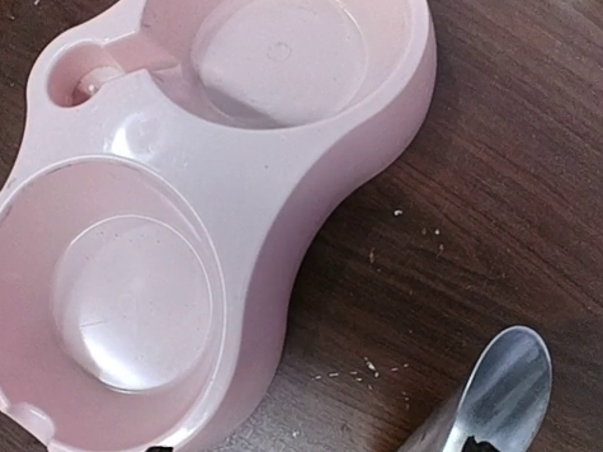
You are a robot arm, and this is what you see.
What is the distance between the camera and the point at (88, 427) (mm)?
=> 162 mm
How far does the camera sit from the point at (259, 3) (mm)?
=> 216 mm
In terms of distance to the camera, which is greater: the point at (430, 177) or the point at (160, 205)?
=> the point at (430, 177)
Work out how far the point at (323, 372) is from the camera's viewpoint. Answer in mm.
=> 196 mm
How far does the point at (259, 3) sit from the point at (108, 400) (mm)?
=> 223 mm
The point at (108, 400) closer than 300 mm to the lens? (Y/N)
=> Y
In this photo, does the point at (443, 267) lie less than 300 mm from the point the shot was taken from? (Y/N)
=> Y
